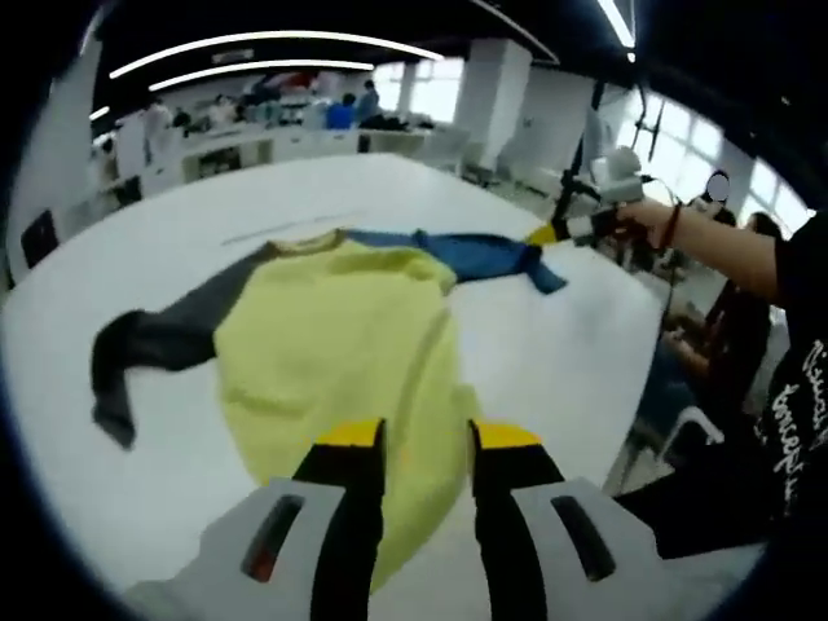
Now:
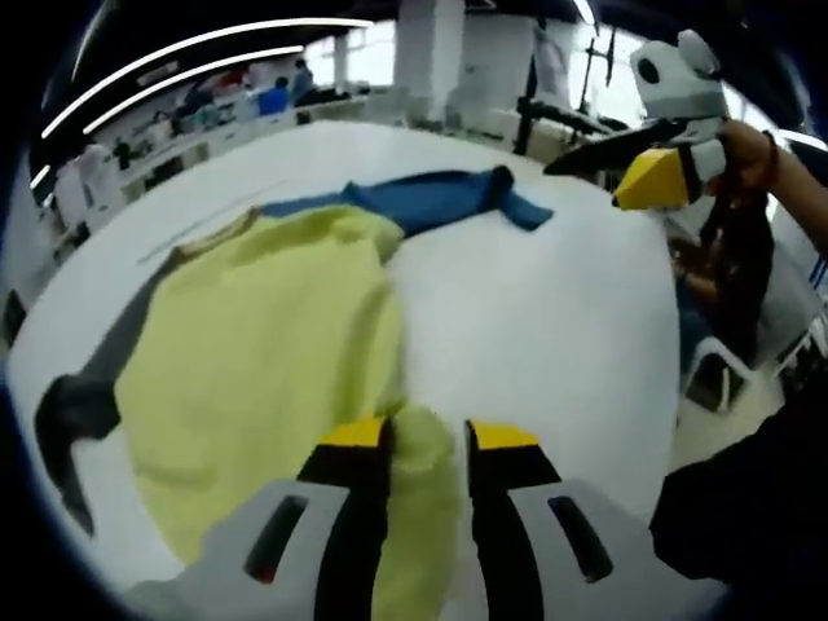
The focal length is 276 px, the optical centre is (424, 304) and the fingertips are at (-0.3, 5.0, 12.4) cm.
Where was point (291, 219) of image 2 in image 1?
[379, 251]
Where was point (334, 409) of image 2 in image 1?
[401, 402]
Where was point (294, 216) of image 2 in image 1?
[381, 249]
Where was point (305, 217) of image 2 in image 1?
[390, 252]
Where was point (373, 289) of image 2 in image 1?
[436, 321]
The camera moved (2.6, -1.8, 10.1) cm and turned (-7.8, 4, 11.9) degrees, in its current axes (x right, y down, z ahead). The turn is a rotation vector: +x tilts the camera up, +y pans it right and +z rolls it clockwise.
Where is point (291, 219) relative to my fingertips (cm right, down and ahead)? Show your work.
Match in image 1: (379, 251)
Lens distortion: too large to triangulate
Depth ≈ 23.8 cm
Right of the camera ≈ -13.0 cm
Down from the camera ≈ -8.3 cm
From the fingertips = (right, down, depth) − fingertips = (-13.0, -8.3, 23.8) − (-0.3, 5.0, 12.4) = (-12.7, -13.3, 11.4) cm
Between the fingers? no
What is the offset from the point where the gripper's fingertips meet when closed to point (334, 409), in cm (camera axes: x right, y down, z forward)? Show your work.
Match in image 1: (401, 402)
Lens distortion: too large to triangulate
Depth ≈ 13.0 cm
Right of the camera ≈ -4.7 cm
Down from the camera ≈ 5.4 cm
From the fingertips = (right, down, depth) − fingertips = (-4.7, 5.4, 13.0) − (-0.3, 5.0, 12.4) = (-4.4, 0.4, 0.6) cm
Between the fingers? maybe
